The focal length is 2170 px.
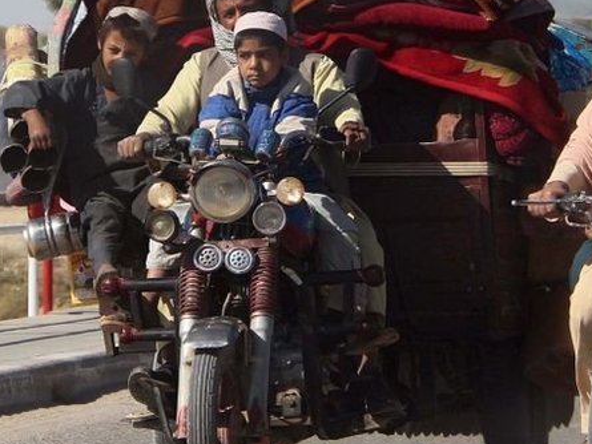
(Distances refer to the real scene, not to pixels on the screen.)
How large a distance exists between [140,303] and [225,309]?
0.46m

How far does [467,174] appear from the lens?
7.43m

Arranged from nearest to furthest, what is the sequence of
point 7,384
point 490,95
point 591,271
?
point 591,271
point 490,95
point 7,384

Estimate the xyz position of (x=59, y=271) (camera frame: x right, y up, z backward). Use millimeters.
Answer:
(-2598, -546, -24078)

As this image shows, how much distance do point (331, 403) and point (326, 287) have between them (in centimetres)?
37

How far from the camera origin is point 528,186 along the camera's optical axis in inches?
302

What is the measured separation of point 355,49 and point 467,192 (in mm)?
643

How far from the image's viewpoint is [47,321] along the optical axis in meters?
13.8

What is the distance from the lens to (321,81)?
289 inches

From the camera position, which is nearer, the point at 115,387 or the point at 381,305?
the point at 381,305

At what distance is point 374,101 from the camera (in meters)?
7.68

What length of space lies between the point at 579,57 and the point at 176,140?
89.5 inches

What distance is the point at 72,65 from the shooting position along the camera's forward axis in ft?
27.3

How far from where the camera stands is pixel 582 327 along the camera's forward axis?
19.5 ft

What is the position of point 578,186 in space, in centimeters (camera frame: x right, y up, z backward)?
(82, 10, -626)

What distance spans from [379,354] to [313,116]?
83 centimetres

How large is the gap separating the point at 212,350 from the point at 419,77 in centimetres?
147

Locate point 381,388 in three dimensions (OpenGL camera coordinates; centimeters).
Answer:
(28, -55, -712)

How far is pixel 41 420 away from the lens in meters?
10.1

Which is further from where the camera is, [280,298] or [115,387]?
[115,387]

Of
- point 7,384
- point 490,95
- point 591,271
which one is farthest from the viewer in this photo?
point 7,384

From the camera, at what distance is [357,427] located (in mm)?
7015

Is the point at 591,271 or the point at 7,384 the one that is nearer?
the point at 591,271
